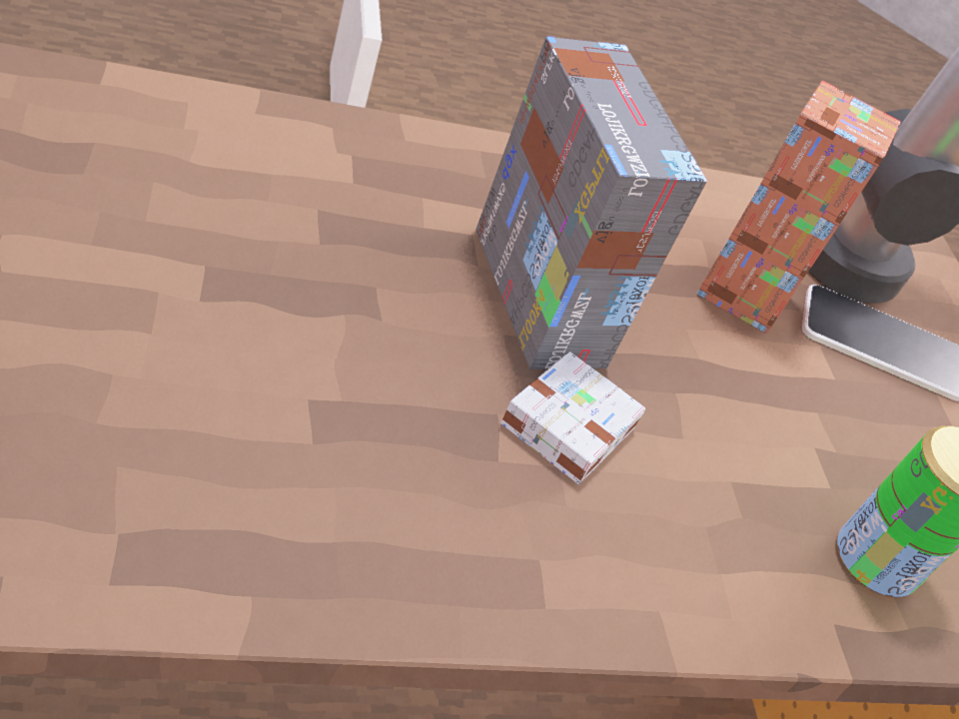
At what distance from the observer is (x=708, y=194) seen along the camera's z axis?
1093mm

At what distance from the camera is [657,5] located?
10.151ft

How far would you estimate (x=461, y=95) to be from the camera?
2.495 meters

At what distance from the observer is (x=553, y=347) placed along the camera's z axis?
838 mm

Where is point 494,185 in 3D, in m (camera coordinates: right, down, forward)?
(0.013, -0.144, 0.910)

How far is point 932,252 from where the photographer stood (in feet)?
3.733

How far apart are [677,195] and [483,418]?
0.210 metres

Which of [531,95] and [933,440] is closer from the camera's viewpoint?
[933,440]

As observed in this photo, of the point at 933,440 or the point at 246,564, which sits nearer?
the point at 246,564

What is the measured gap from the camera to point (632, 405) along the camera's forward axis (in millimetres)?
818

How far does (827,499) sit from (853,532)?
0.057 meters

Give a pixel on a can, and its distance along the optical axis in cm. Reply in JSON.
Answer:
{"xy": [907, 519], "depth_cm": 74.5}

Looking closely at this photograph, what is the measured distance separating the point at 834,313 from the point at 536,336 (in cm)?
32.4

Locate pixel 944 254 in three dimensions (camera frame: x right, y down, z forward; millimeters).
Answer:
(480, -109, 1142)

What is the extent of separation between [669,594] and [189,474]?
0.326 meters

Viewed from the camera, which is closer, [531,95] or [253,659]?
[253,659]

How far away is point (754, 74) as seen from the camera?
2.973m

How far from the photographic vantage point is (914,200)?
96.0cm
